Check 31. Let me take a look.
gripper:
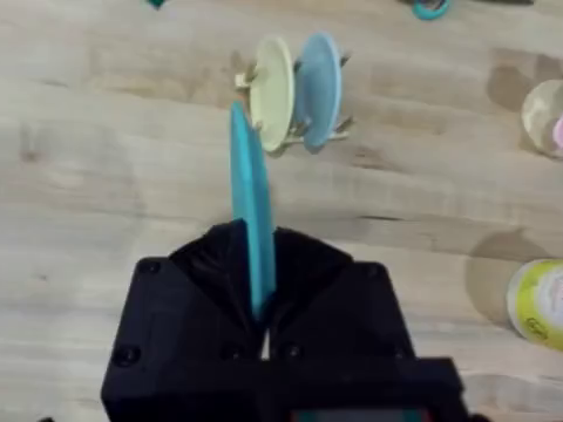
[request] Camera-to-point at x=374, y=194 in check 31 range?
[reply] 52.6 centimeters
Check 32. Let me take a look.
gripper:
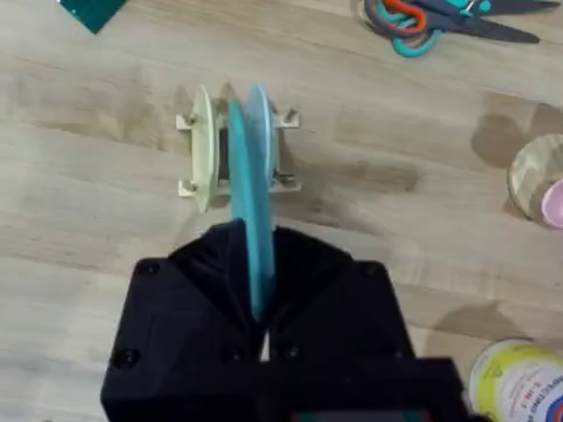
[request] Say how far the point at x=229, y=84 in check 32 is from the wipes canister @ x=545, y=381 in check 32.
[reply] 41.4 centimeters
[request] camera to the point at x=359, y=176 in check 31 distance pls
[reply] 52.3 centimeters
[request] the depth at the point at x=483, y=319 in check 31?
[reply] 54.6 centimeters
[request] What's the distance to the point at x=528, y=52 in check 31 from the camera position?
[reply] 57.6 centimeters
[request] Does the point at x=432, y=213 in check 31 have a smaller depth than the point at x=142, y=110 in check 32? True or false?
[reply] false
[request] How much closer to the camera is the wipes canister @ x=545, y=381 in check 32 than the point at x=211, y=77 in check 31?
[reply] 8.8 centimeters
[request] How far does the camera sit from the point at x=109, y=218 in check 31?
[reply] 46.4 centimeters
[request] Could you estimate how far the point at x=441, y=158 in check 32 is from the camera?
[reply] 48.4 centimeters
